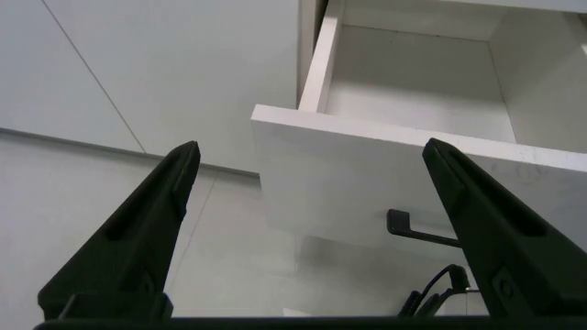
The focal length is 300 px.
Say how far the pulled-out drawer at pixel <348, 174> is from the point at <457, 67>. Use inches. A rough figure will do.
~17 inches.
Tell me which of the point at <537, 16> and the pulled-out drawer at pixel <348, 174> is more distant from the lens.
The point at <537, 16>.
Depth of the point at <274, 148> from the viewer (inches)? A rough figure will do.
~12 inches.
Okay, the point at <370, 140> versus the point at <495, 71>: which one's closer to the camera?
The point at <370, 140>.
